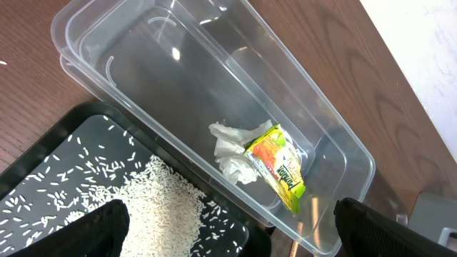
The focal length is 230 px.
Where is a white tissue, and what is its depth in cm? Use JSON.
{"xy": [235, 166], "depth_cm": 26.2}
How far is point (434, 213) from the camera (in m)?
0.483
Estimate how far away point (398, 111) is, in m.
0.483
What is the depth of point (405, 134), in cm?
49.7
